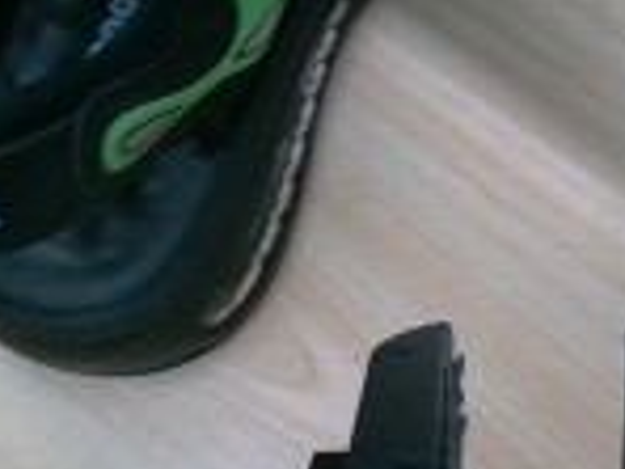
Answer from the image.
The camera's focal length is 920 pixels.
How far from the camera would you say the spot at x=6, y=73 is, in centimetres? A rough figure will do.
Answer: 19 cm
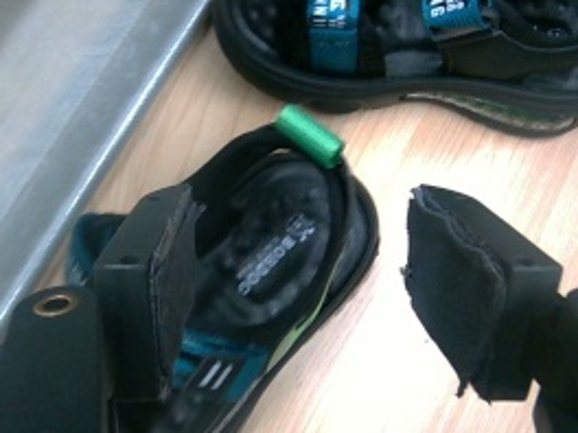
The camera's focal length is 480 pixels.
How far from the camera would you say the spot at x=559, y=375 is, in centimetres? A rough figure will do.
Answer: 7 cm
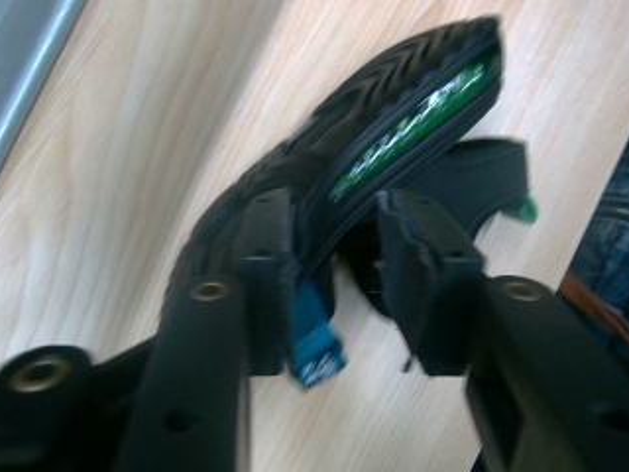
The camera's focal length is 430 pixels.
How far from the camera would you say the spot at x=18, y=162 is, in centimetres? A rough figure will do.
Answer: 20 cm
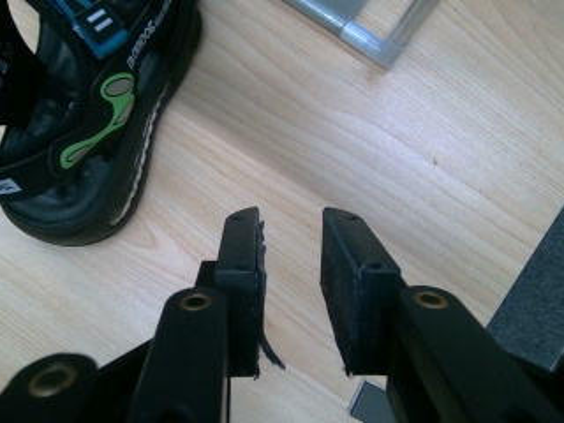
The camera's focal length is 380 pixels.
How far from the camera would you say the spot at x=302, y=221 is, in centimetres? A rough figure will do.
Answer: 22 cm
